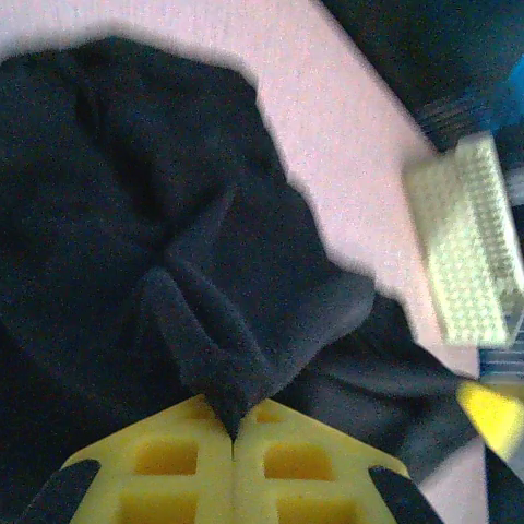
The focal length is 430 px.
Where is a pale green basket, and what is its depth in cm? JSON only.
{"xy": [456, 190], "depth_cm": 57.2}
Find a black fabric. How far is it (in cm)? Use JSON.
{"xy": [48, 239], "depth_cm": 20.8}
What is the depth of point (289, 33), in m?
0.461
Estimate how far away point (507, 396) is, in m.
0.244
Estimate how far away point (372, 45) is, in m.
0.588
